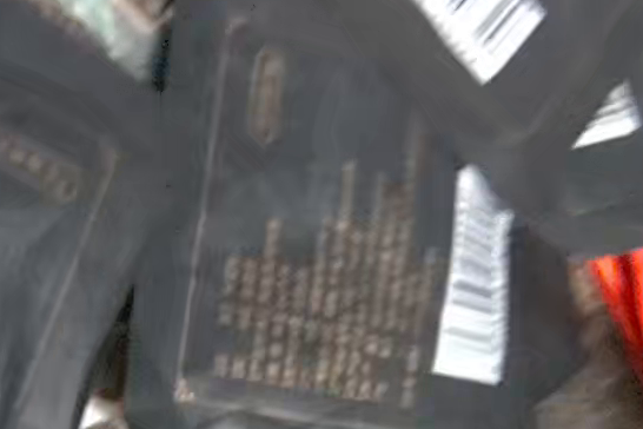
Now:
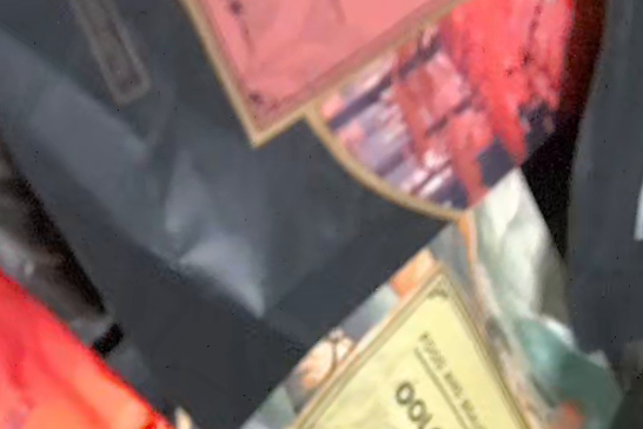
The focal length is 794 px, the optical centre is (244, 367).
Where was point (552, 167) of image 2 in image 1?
out of view
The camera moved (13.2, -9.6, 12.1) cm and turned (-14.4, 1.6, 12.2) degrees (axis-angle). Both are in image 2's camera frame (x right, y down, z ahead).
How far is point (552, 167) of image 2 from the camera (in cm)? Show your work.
Same point in image 1: out of view, so can't triangulate
Estimated depth: about 11.5 cm
